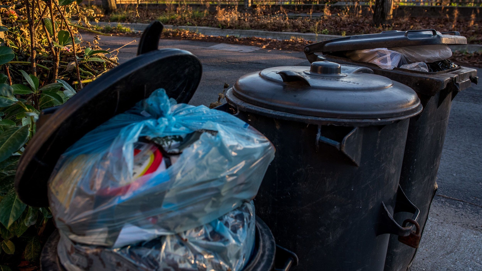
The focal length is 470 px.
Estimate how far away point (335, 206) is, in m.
1.179
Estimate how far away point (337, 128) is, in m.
1.116
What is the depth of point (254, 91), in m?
1.204
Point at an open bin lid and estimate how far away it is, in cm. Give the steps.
Location: (103, 108)
Endpoints: (15, 179), (185, 50)
Span in pixels = √((185 - 15)² + (179 - 50)²) = 213 px
Physical span ≈ 41.9 cm
Depth = focal length × physical span / span in pixels = 470 × 41.9 / 213 = 92.5 cm
